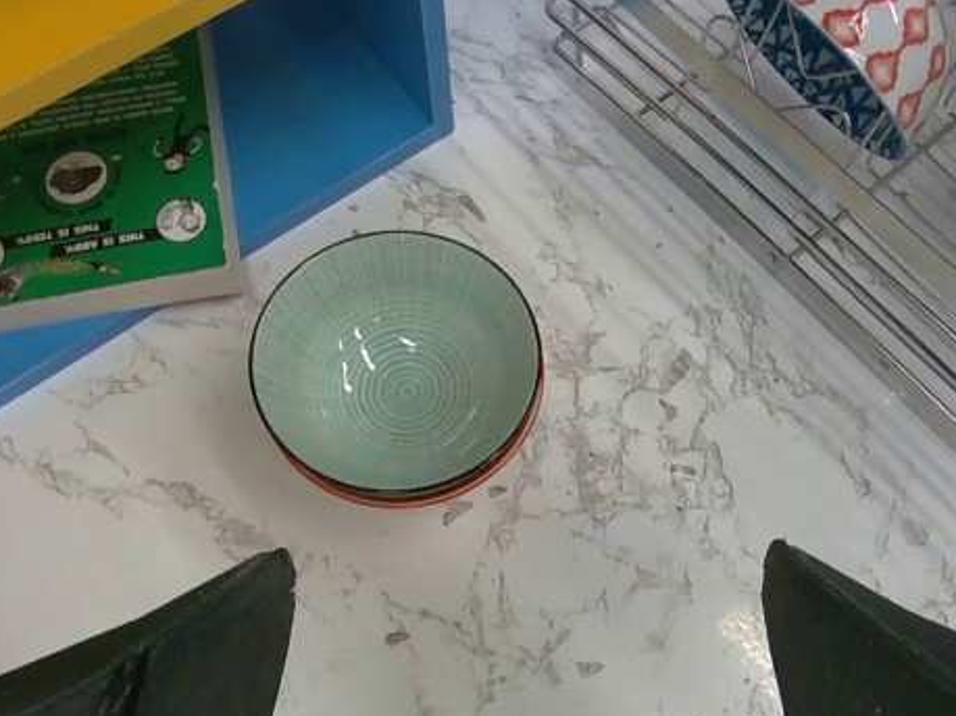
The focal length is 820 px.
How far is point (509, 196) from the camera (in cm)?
42.7
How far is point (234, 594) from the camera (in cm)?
12.1
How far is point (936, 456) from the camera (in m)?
0.392
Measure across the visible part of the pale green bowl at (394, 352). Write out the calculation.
Actual span ~ 11.2 cm
Edge pixels: (250, 363), (540, 363)
Span in the image = 540 - 250 = 290 px
